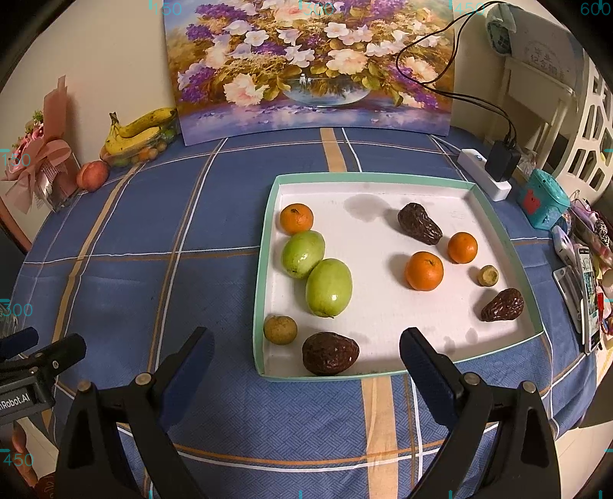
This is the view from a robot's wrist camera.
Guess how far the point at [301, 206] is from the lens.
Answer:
From the lens, the point at [301, 206] is about 249 mm away.
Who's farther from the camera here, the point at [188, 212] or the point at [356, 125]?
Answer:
Of the point at [188, 212] and the point at [356, 125], the one farther from the camera is the point at [356, 125].
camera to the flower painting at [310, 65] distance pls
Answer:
The scene depth at the flower painting at [310, 65] is 325 mm.
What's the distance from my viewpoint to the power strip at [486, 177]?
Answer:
The range from the camera to the power strip at [486, 177] is 295 mm.
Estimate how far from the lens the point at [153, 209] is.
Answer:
The z-distance from the camera to the point at [153, 209] is 310 mm.
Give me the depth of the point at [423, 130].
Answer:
The z-distance from the camera to the point at [423, 130] is 407 mm.
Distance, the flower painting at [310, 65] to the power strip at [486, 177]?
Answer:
In the real scene, the flower painting at [310, 65] and the power strip at [486, 177] are separated by 377 mm, point to point.
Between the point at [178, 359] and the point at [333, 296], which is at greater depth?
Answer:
From the camera's viewpoint, the farther of the point at [178, 359] and the point at [333, 296] is the point at [333, 296].
